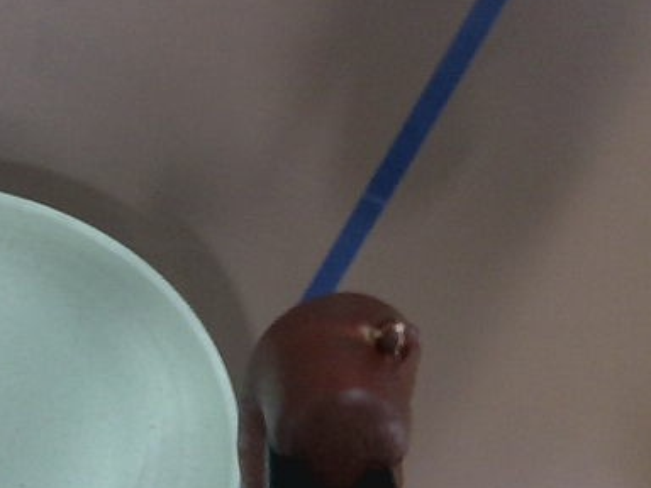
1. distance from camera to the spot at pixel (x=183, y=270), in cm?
26.3 centimeters
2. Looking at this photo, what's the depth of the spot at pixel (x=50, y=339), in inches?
10.0 inches
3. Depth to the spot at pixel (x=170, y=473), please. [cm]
27.6 centimeters
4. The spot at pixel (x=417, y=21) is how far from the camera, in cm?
25.8 centimeters
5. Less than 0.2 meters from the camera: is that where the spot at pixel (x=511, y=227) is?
No
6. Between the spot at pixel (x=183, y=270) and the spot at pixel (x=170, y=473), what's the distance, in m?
0.073 meters
